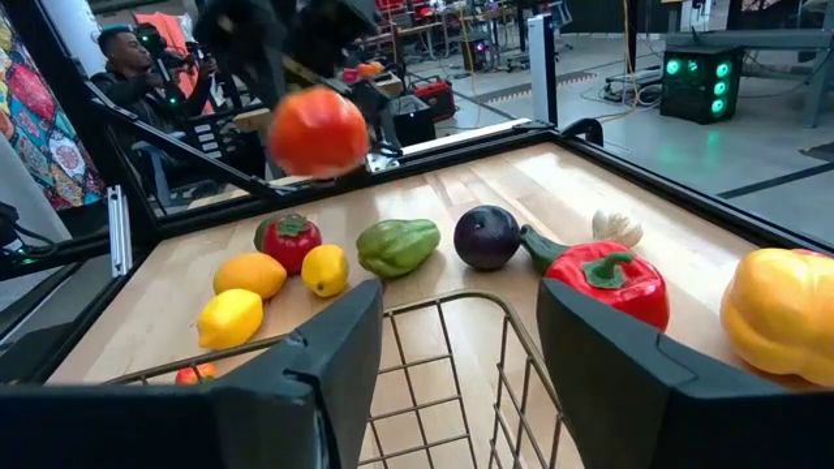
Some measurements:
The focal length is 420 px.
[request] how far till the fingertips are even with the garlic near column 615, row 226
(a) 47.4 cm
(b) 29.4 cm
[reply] b
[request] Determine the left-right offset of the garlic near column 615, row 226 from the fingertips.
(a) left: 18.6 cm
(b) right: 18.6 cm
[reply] b
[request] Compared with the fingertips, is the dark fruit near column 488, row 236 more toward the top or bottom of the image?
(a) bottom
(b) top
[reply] b
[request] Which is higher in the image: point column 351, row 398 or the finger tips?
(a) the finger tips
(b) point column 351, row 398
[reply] a
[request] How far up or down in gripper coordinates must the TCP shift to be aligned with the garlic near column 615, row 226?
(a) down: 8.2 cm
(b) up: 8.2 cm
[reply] a
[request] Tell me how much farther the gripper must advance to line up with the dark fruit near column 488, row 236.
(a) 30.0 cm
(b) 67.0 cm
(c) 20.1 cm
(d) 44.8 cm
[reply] a
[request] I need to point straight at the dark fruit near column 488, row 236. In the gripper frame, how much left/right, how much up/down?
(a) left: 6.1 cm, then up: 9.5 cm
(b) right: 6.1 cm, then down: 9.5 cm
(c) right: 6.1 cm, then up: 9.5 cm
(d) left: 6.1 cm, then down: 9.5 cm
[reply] b
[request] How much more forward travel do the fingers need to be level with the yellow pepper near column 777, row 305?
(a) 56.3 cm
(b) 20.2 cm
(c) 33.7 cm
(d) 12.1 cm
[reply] d
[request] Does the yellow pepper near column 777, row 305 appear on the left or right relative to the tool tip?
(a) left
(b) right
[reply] b
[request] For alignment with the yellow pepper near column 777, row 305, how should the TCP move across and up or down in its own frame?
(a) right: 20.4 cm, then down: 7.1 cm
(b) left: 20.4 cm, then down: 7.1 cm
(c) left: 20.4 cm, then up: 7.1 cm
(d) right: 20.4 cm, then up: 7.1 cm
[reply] a
